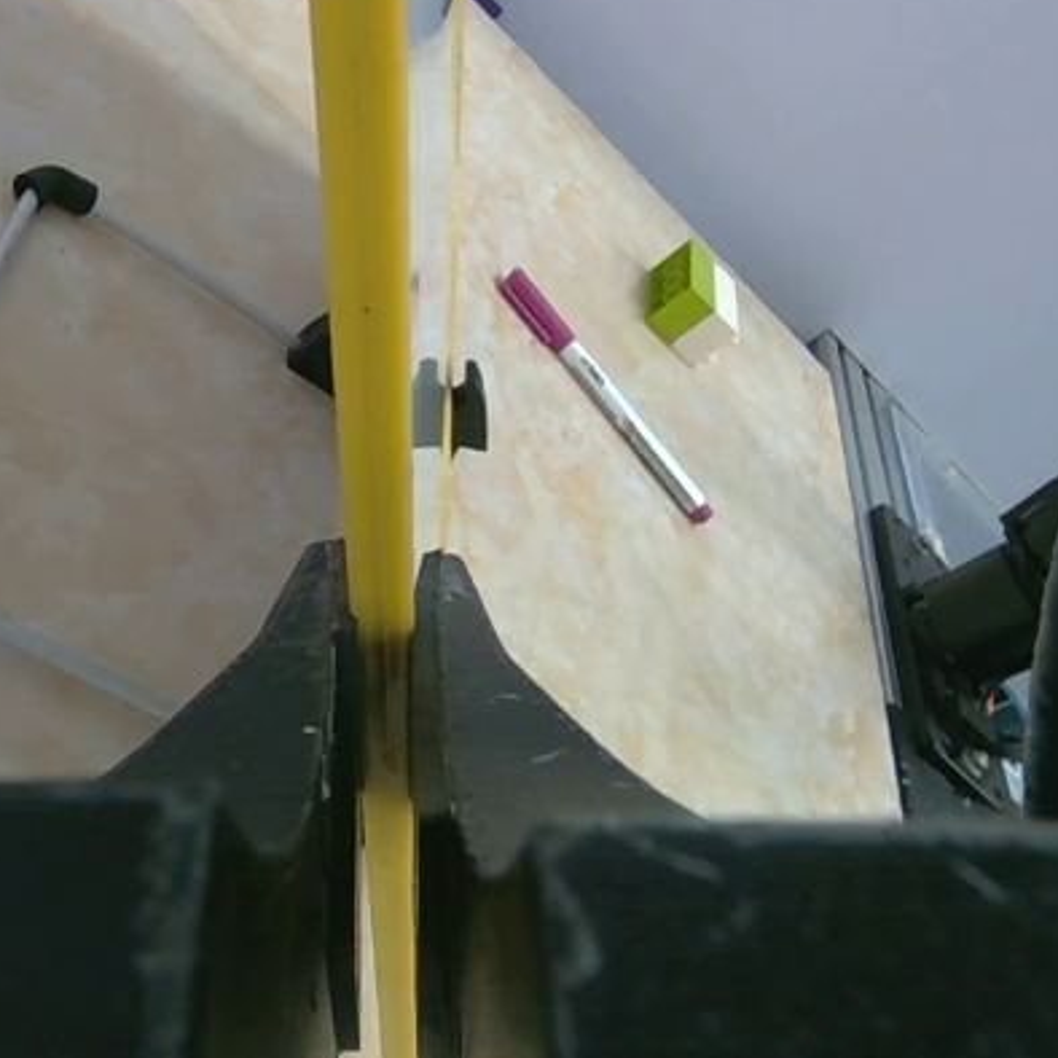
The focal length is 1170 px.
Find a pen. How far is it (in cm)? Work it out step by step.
Position in the image: (519, 291)
Endpoints: (507, 275), (705, 522)
Size in the image = √((705 − 507)² + (522 − 275)²) = 317 px
Physical size ≈ 14.3 cm
Distance from the camera = focal length × physical size / size in the image = 1170 × 14.3 / 317 = 52.8 cm
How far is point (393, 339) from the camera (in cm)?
9.5
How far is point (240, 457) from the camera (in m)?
0.335
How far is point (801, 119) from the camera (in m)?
0.806
